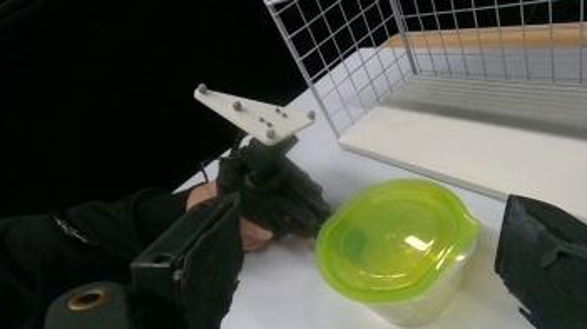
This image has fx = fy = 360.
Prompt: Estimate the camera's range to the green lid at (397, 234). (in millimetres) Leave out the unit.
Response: 246

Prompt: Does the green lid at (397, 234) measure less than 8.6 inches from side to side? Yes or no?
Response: yes

